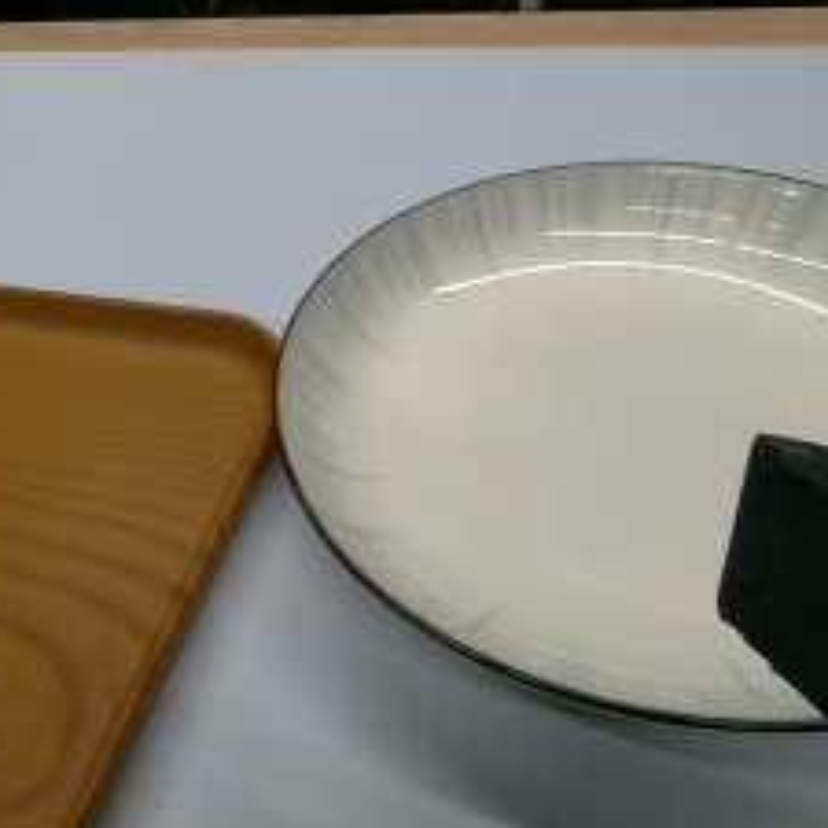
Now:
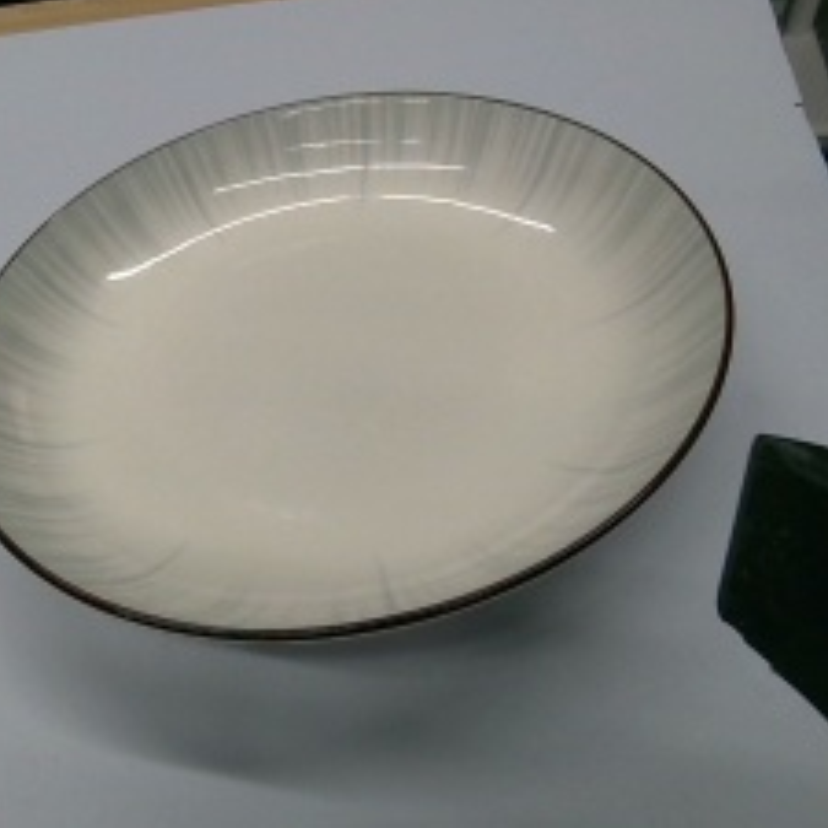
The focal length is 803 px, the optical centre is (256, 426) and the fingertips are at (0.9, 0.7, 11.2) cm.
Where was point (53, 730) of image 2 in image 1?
[361, 760]
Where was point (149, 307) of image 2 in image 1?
[431, 345]
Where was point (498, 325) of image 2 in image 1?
[818, 421]
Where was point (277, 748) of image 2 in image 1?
[606, 821]
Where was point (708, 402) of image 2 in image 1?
out of view
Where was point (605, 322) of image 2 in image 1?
out of view
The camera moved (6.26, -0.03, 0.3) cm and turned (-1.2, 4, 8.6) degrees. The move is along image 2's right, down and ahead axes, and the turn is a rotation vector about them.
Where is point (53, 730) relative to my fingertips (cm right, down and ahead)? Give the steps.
Same point in image 1: (361, 760)
Lens distortion: small
With the camera's turn undone = (361, 760) rotated by (1.2, -4, -8.6) degrees = (351, 723)
Disparity in x = 351 - 53 = 298 px
Pixels from centre = 351 - 256 = 95 px
Depth = (focal length * move right - pixels from centre * move ahead) / disparity = (803 * 6.26 - 95 * 0.3) / 298 = (5026.78 - 28.5) / 298 = 4998.28 / 298 = 16.8 cm
Right of the camera = (x - centre x) * depth / focal length = (53 - 256) * 16.8 / 803 = -4.2 cm
Down from the camera = (y - centre y) * depth / focal length = (730 - 426) * 16.8 / 803 = 6.4 cm
From the fingertips = (right, down, depth) - fingertips = (-4.2, 6.4, 16.8) - (0.9, 0.7, 11.2) = (-5.1, 5.7, 5.6) cm
Between the fingers? no
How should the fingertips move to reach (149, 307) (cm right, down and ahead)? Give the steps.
Same point in image 1: (431, 345)
Lens distortion: small
With the camera's turn undone = (431, 345) rotated by (1.2, -4, -8.6) degrees = (359, 308)
Disparity in x = 359 - 149 = 210 px
Pixels from centre = 359 - 256 = 103 px
Depth = (focal length * move right - pixels from centre * move ahead) / disparity = (803 * 6.26 - 103 * 0.3) / 210 = (5026.78 - 30.9) / 210 = 4995.88 / 210 = 23.8 cm
Right of the camera = (x - centre x) * depth / focal length = (149 - 256) * 23.8 / 803 = -3.2 cm
Down from the camera = (y - centre y) * depth / focal length = (307 - 426) * 23.8 / 803 = -3.5 cm
From the fingertips = (right, down, depth) - fingertips = (-3.2, -3.5, 23.8) - (0.9, 0.7, 11.2) = (-4.1, -4.2, 12.6) cm
Between the fingers? no
